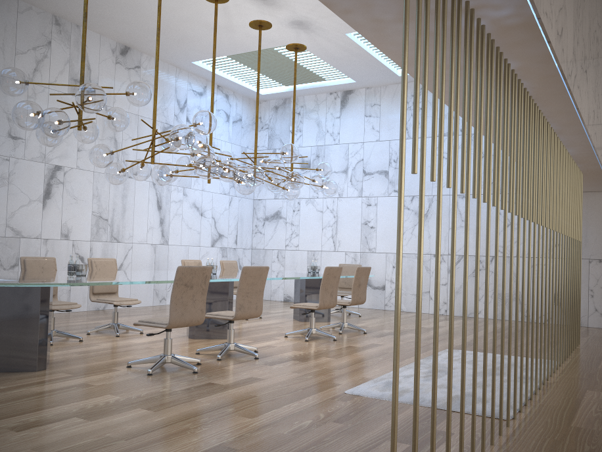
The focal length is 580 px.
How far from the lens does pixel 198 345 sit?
7025 millimetres

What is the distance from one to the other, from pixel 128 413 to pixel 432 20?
10.5 ft

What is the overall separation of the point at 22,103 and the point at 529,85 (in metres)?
4.43

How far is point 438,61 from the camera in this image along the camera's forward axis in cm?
257

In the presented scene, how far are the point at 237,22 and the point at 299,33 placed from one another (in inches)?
43.8

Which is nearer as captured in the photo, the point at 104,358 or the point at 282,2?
the point at 104,358

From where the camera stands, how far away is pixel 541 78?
14.3 feet

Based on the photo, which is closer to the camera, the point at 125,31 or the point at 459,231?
the point at 125,31

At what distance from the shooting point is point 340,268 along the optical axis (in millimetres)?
8023

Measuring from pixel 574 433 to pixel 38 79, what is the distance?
911 cm

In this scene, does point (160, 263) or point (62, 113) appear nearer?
point (62, 113)

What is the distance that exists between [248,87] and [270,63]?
5.27 ft

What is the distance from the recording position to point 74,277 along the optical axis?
18.5 ft

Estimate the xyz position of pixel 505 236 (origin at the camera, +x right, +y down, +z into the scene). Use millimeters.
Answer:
(1343, 70, 3854)

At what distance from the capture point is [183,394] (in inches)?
180

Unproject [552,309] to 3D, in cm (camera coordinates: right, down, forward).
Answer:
(253, 84, 589)

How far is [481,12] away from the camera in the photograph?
10.7ft

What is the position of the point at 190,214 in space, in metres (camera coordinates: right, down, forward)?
(-2.41, -0.26, 12.72)

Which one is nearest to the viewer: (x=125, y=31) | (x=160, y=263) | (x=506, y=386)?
(x=506, y=386)

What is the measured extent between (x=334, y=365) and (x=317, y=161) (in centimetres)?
840

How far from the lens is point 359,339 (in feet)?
26.2

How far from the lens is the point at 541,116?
16.6 ft

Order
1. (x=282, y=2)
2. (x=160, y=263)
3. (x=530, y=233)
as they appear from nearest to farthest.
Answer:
1. (x=530, y=233)
2. (x=282, y=2)
3. (x=160, y=263)
